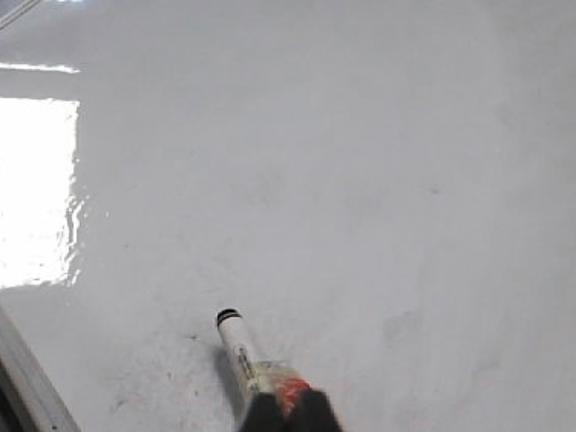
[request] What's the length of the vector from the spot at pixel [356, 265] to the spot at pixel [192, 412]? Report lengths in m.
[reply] ~0.124 meters.
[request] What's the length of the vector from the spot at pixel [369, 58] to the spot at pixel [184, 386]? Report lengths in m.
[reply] ~0.275 meters.
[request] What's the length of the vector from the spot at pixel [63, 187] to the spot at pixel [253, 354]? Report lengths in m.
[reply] ~0.278 meters.
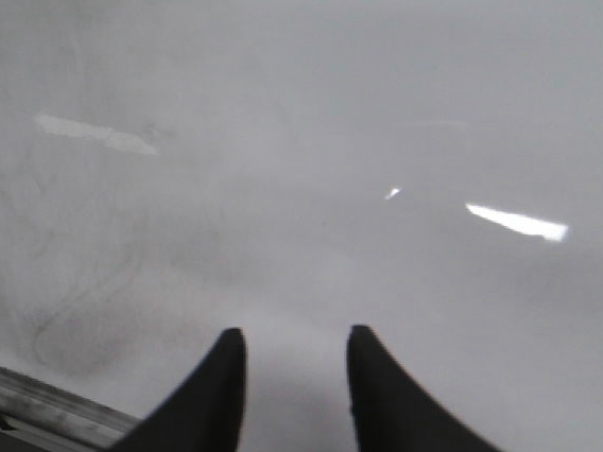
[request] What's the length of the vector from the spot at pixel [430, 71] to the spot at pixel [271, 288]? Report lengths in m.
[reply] ~0.111 meters.
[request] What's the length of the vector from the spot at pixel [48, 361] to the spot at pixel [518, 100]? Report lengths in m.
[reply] ~0.248 meters.
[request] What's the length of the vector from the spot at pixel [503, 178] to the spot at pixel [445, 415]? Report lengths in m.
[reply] ~0.137 meters.
